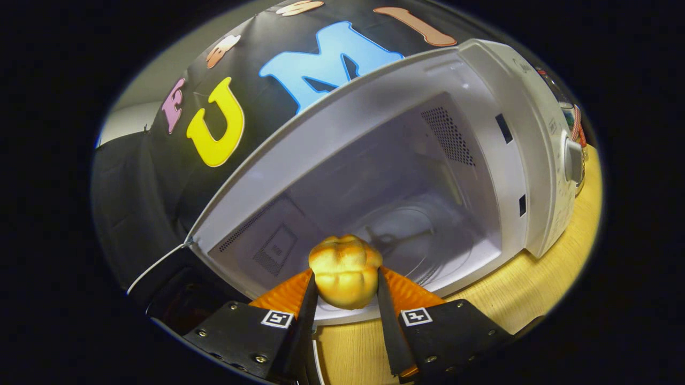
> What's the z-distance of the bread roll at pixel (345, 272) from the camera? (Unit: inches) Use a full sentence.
Looking through the camera, the bread roll at pixel (345, 272) is about 4.5 in away.
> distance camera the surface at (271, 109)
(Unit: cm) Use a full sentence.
From the lens, the surface at (271, 109) is about 37.9 cm away.
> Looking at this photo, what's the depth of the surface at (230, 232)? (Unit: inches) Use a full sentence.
The surface at (230, 232) is at a depth of 4.9 in.
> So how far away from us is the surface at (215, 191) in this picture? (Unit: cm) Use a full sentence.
Seen from the camera, the surface at (215, 191) lies at a depth of 49.5 cm.
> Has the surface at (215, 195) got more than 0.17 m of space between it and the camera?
No
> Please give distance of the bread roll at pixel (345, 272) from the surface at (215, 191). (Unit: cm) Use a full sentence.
From the bread roll at pixel (345, 272) to the surface at (215, 191) it is 60.7 cm.
